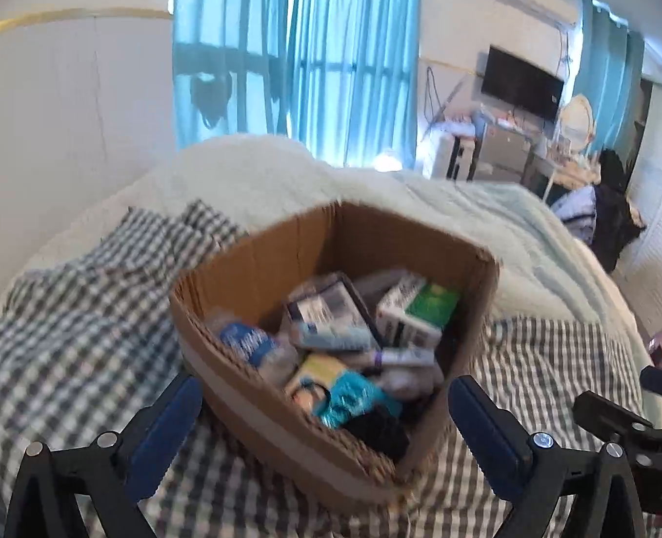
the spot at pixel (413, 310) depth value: 12 inches
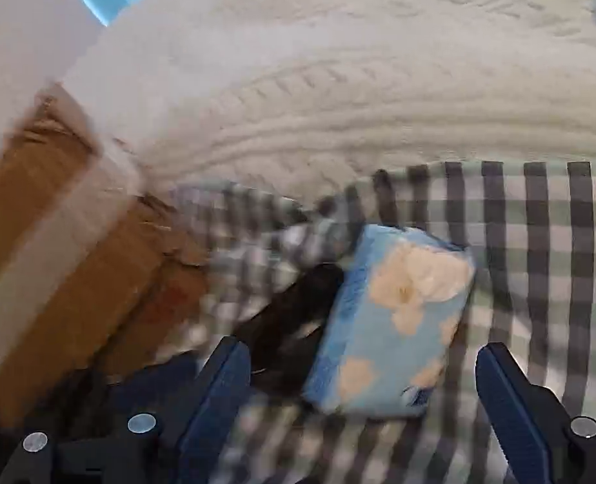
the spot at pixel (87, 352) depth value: 8 inches
